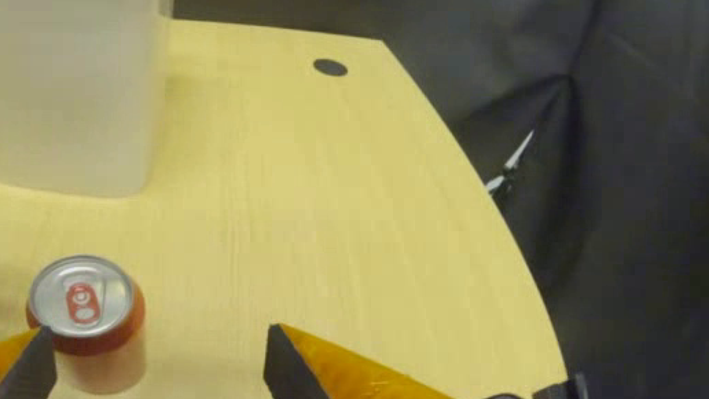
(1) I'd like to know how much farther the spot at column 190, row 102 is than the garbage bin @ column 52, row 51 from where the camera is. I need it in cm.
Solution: 25.8 cm
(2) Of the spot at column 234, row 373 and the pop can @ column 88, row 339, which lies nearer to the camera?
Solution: the pop can @ column 88, row 339
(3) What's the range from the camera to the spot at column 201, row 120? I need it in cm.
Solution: 46.8 cm
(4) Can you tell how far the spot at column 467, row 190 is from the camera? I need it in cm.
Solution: 52.2 cm
